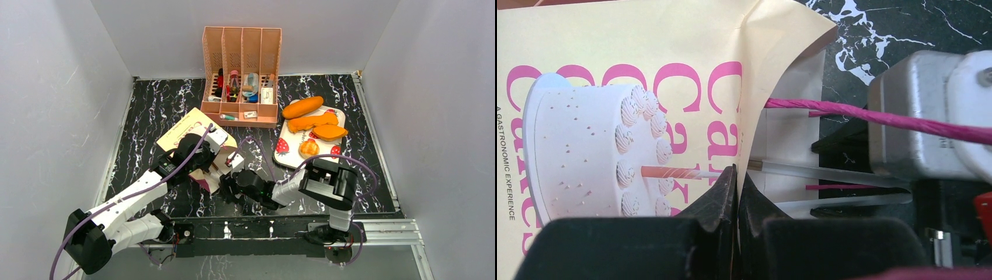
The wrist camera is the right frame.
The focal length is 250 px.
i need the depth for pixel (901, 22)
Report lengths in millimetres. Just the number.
244
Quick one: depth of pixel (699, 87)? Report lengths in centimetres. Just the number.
17.1
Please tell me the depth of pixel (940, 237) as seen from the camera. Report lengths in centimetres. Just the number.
11.2
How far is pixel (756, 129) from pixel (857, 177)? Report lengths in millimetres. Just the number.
110
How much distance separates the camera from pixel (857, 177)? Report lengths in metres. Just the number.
0.245
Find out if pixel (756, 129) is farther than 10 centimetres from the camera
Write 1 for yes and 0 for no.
1
